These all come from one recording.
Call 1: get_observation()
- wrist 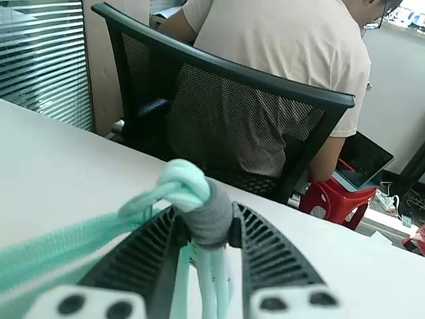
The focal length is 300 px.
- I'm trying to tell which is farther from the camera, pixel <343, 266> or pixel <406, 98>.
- That would be pixel <406, 98>.
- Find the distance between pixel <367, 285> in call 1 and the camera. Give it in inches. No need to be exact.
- Its depth is about 17 inches.
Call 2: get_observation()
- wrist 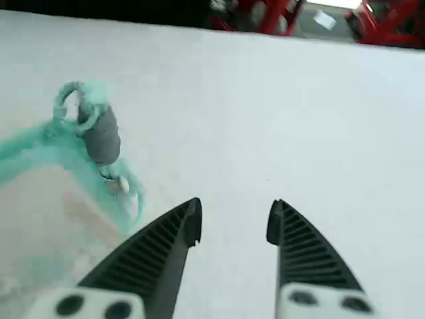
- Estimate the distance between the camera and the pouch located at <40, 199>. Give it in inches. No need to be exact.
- That's 13 inches.
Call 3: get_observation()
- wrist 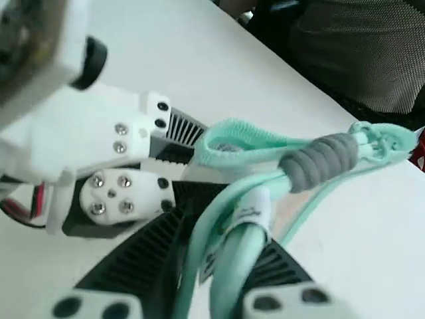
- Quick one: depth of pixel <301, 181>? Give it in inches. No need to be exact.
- Depth: 5 inches.
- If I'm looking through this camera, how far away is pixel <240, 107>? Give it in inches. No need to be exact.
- 17 inches or so.
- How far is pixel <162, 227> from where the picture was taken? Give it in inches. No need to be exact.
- It's roughly 4 inches from the lens.
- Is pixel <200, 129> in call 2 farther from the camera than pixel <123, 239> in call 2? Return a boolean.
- true
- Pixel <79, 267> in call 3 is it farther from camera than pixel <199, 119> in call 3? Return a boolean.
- false
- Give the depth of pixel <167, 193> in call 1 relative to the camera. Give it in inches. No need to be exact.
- The camera is 4 inches from pixel <167, 193> in call 1.
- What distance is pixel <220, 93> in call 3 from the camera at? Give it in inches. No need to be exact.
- Around 17 inches.
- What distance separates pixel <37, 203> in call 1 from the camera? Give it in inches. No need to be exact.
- Roughly 15 inches.
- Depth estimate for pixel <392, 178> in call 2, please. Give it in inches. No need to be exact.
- Somewhere near 17 inches.
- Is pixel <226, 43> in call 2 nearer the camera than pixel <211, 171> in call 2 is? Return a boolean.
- false
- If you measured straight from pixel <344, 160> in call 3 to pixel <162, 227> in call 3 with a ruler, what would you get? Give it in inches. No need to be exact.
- I'd say 3 inches.
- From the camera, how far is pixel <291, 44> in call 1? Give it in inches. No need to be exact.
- The camera is 25 inches from pixel <291, 44> in call 1.
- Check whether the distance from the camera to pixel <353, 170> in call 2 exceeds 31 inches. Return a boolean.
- false
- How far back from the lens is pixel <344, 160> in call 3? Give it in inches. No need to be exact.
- 5 inches or so.
